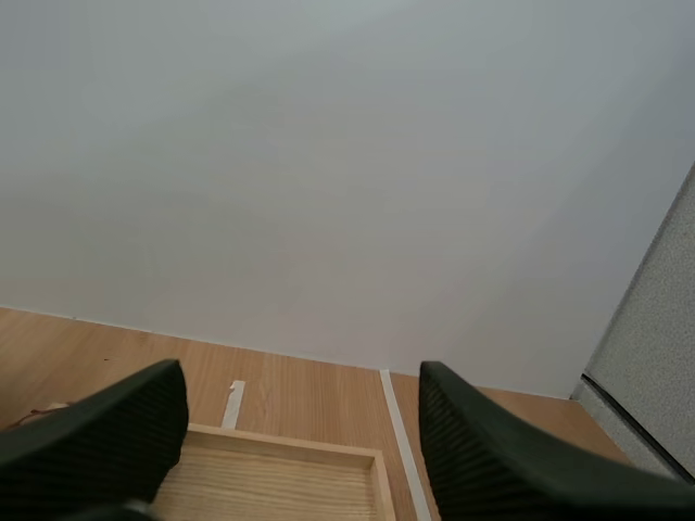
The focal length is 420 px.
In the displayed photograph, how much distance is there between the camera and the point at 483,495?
0.234 feet

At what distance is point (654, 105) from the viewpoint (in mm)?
419

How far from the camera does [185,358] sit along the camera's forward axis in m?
0.44

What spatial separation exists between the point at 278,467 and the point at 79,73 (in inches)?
14.85

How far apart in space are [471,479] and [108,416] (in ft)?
0.23

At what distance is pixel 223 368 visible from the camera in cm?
43.9

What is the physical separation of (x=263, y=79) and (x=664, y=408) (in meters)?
0.53

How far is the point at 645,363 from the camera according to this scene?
0.47 m

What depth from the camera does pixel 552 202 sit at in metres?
0.45

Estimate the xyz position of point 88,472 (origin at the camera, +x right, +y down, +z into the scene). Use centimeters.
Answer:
(-4.7, 3.8, 7.5)

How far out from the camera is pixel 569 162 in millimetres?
435

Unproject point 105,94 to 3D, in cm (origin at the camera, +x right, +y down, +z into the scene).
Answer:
(-21.9, -15.3, 37.4)

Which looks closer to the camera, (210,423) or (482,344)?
(210,423)

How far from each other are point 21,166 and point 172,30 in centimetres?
19.3

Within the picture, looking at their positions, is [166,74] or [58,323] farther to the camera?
[58,323]

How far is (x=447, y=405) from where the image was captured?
0.295 feet

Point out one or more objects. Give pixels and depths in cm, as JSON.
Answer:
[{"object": "tray", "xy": [283, 478], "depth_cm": 32.2}]

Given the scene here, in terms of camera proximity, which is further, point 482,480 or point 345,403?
point 345,403
